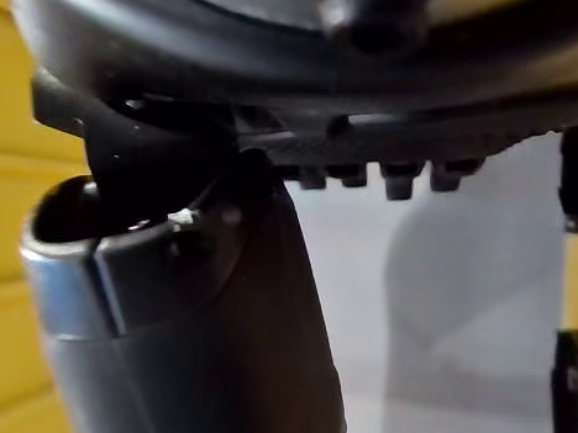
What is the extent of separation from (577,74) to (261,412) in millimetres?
87

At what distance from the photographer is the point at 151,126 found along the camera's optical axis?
3.02 inches

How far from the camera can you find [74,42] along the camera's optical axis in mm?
70

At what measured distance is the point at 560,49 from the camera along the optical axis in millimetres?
59

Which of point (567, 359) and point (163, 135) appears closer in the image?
point (163, 135)

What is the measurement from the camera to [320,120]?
7.5cm

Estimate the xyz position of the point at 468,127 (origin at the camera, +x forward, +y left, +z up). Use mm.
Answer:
(75, -38, 19)

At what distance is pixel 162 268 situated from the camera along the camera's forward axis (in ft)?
0.183

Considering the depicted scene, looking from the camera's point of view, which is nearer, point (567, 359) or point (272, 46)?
point (272, 46)

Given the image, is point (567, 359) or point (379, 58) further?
point (567, 359)

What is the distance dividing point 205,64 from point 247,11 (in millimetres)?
11

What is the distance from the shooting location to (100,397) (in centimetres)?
6.0

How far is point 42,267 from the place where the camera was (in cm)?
5.7

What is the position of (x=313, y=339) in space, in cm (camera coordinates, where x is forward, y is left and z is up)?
(7.5, -0.5, -2.5)

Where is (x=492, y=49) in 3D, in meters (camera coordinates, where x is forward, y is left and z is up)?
(0.062, -0.035, 0.029)

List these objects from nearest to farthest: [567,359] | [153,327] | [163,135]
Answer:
[153,327]
[163,135]
[567,359]

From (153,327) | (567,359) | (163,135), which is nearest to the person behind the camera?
(153,327)

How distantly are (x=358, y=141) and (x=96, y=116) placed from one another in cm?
5.2

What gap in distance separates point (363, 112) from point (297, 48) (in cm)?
1.7

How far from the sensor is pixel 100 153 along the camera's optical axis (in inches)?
3.08

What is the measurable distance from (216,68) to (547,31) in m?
0.056

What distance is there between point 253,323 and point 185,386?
0.013m

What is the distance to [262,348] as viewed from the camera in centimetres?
6.4
